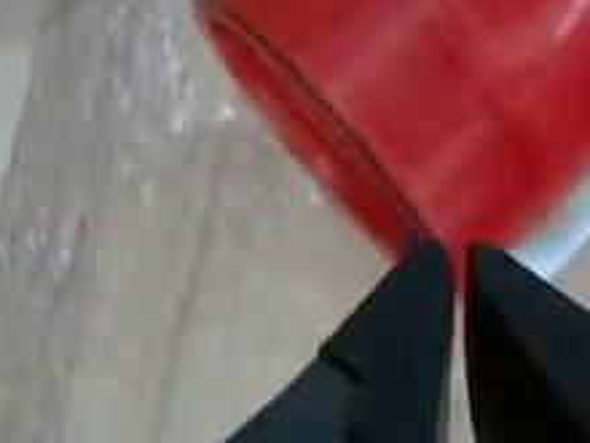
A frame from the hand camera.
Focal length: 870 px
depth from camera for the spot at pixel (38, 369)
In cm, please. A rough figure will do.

26

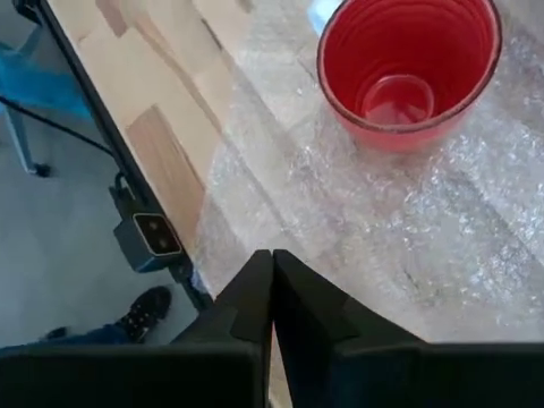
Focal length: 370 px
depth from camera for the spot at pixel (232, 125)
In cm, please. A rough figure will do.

33

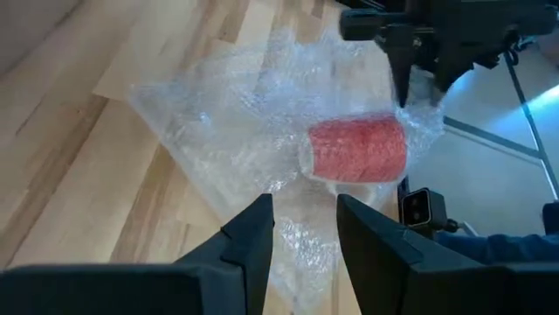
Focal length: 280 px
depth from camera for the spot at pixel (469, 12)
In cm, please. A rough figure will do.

22

